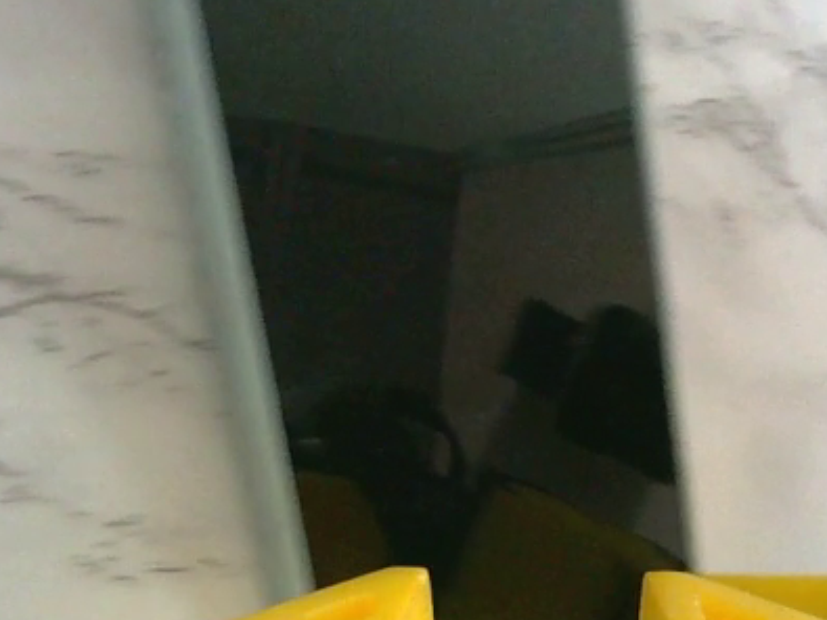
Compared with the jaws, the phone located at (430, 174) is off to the left.
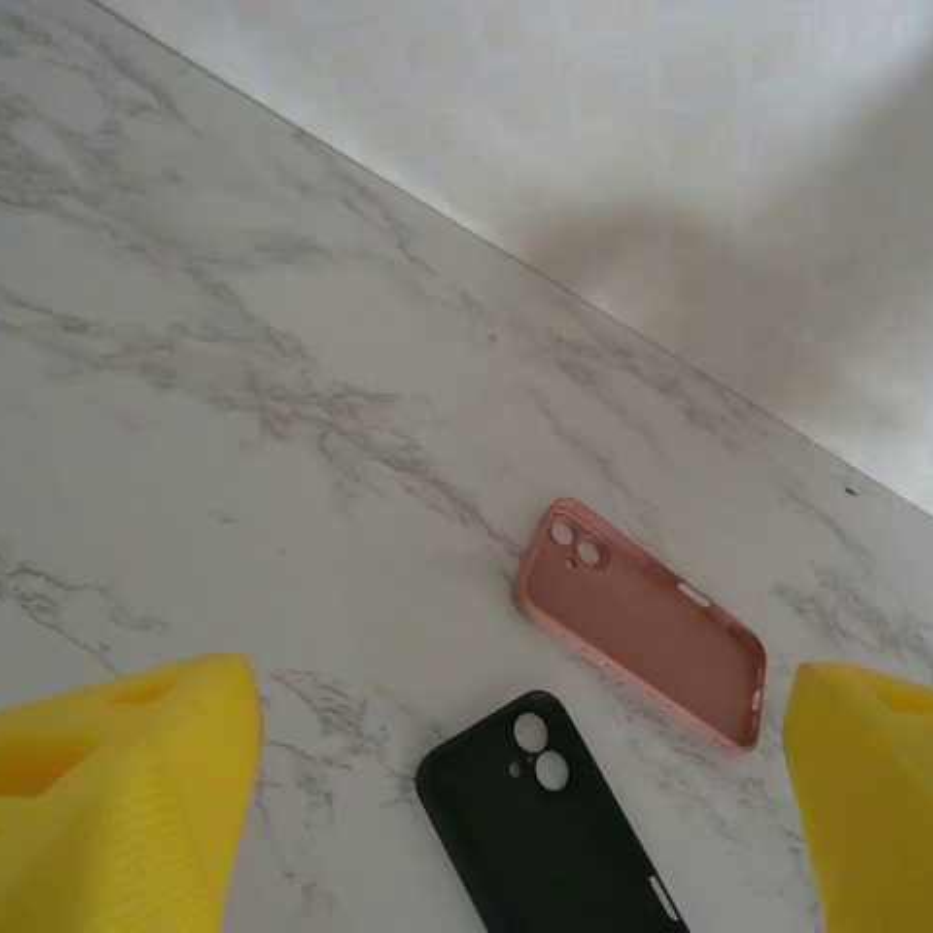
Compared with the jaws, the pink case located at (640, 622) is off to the right.
